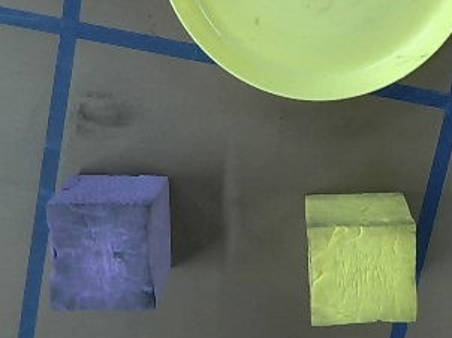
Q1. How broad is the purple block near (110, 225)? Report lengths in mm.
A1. 70 millimeters

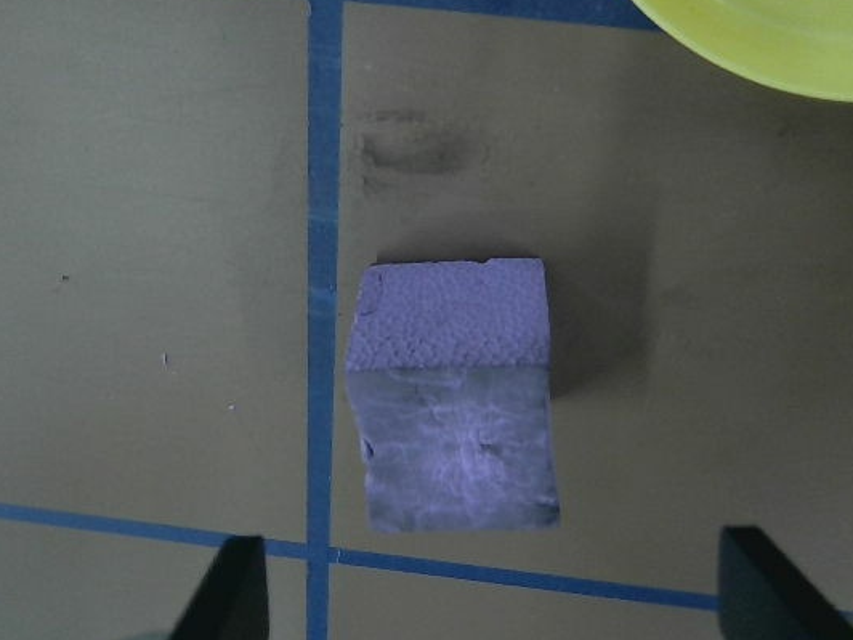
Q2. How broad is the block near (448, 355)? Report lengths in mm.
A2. 54 millimeters

